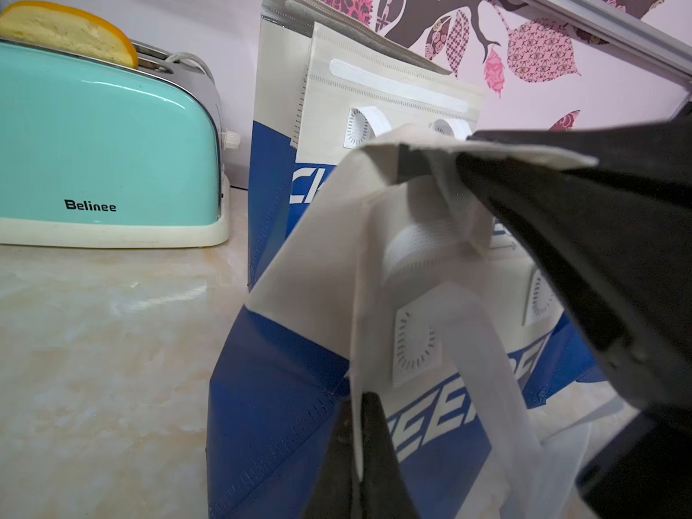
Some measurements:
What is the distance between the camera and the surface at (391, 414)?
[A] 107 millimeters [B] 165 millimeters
[A]
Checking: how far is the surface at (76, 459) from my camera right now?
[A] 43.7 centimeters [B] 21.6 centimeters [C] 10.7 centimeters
[B]
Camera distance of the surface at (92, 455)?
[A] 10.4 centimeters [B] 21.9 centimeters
[B]
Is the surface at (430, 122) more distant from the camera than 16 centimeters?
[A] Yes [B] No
[A]
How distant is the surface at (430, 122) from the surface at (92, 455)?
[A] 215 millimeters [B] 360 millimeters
[B]
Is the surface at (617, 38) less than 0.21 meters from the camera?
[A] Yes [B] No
[B]
